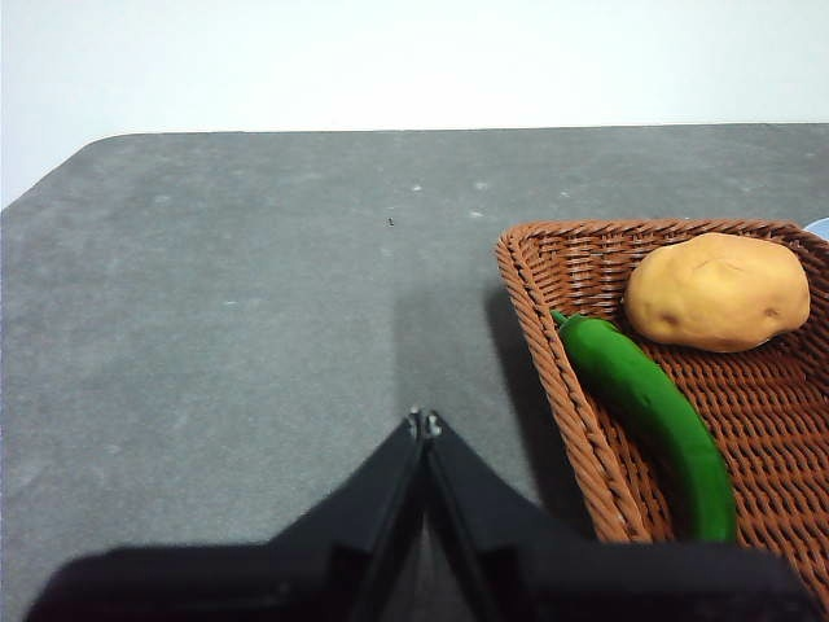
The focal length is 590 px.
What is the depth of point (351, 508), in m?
0.09
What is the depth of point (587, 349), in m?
0.29
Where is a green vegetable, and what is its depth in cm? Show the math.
Pixel: (654, 415)
Endpoints: (629, 435), (687, 398)
Span in the image = √((687 − 629)² + (435 − 398)²) = 69 px
Real span ≈ 3.2 cm
Distance = focal length × real span ÷ span in the image = 590 × 3.2 ÷ 69 = 27.4 cm
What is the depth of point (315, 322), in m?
0.38
